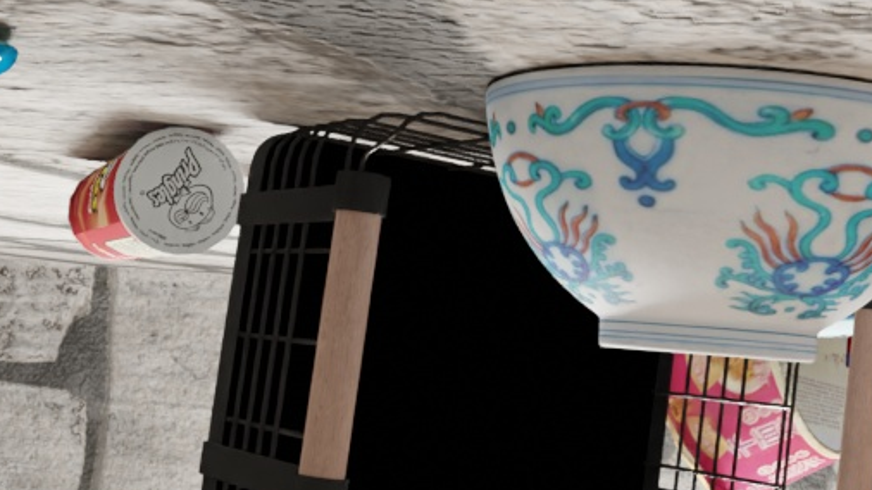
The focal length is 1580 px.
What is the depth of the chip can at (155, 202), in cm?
73.2
